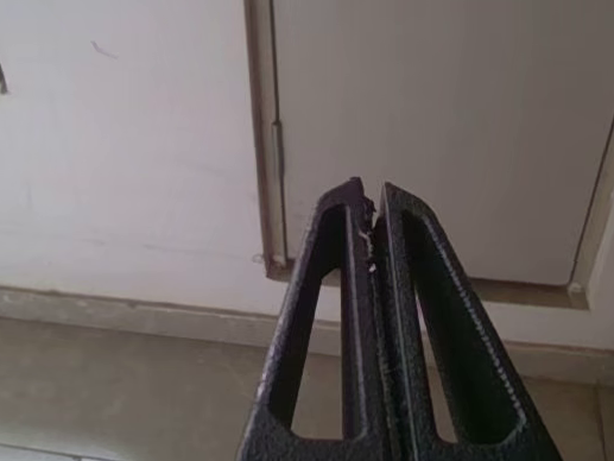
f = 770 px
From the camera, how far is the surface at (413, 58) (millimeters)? 1117 mm
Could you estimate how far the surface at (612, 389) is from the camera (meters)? 1.411 m
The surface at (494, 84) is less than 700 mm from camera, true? No
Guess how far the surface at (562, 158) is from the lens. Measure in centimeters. 118.1 cm
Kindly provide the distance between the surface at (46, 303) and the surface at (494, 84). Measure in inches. 38.4 in
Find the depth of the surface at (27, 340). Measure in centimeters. 155.9 cm
